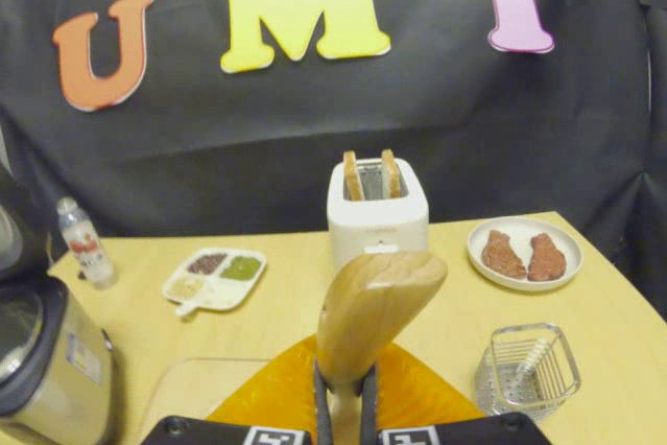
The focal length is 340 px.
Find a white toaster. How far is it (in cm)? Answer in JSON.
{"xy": [378, 226], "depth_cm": 37.9}
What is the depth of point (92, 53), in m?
0.54
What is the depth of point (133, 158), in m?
0.67
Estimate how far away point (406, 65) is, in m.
0.63
